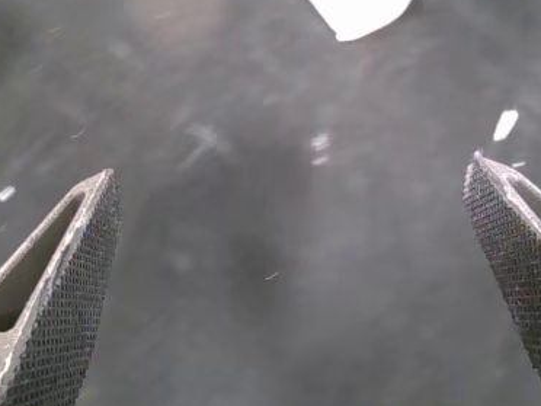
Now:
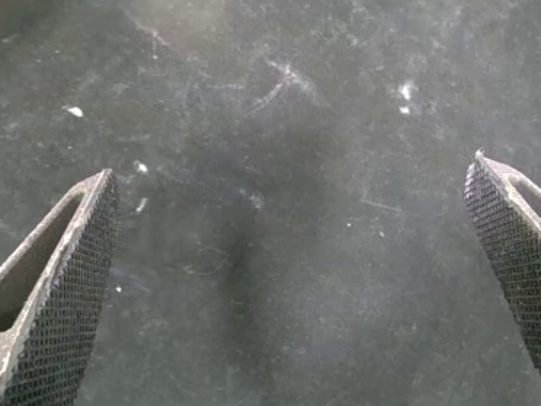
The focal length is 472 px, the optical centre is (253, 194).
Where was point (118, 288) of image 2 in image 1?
hidden
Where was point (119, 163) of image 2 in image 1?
hidden
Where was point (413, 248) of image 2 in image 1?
[335, 292]
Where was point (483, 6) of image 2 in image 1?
[390, 54]
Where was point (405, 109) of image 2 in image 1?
[320, 160]
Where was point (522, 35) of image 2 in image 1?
[428, 78]
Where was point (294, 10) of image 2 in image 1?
[211, 76]
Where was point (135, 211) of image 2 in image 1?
hidden
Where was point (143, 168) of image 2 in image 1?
hidden
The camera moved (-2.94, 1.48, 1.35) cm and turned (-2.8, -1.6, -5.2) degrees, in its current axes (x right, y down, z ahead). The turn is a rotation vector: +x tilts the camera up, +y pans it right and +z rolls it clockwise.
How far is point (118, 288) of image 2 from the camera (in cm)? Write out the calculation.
Same point in image 1: hidden, so can't triangulate
Estimated depth ~ 18.4 cm
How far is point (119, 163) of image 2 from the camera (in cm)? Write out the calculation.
Same point in image 1: hidden, so can't triangulate
Estimated depth ~ 19.8 cm
